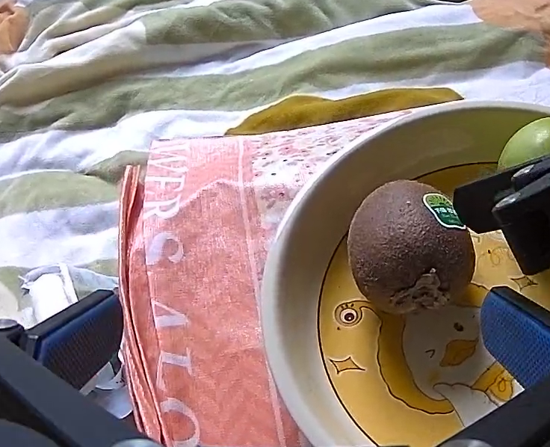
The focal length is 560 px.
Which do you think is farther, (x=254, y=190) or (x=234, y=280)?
(x=254, y=190)

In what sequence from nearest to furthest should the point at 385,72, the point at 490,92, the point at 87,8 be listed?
the point at 490,92
the point at 385,72
the point at 87,8

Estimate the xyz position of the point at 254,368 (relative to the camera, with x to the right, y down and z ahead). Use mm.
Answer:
(-9, 63, 236)

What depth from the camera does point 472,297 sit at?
22.9 centimetres

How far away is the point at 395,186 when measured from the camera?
0.742 ft

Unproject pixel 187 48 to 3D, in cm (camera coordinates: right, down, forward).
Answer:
(-11.3, -22.2, 68.4)

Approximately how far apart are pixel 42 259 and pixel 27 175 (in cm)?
14.3

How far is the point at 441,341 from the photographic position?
0.724ft

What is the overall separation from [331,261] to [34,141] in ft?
1.80

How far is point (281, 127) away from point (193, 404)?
40.0 centimetres

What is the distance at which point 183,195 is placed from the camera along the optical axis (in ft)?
0.99

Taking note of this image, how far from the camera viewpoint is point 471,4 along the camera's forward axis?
2.071 ft

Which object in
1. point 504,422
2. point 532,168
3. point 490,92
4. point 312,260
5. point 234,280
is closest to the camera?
point 504,422

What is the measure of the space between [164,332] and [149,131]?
0.42 meters

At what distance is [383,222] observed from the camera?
210 mm

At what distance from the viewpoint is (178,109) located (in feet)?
2.12

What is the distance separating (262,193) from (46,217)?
1.246ft

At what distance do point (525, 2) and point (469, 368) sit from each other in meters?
0.58

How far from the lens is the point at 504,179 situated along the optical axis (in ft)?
0.57

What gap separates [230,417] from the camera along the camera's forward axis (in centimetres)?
22.4

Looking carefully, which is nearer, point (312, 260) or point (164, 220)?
point (312, 260)

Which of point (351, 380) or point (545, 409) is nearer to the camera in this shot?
point (545, 409)

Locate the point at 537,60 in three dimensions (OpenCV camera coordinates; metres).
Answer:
(0.298, -0.180, 0.564)
